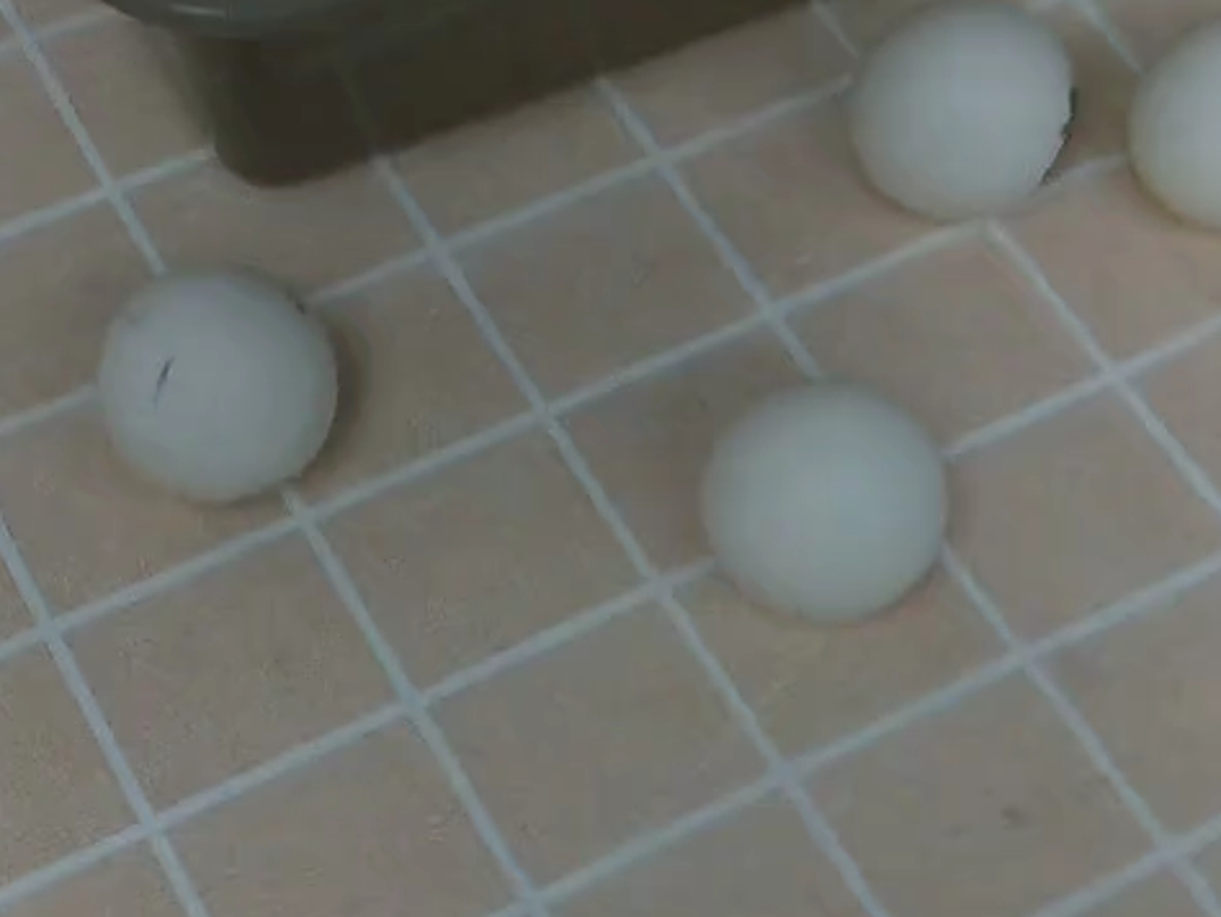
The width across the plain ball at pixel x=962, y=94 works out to 3.8 cm.
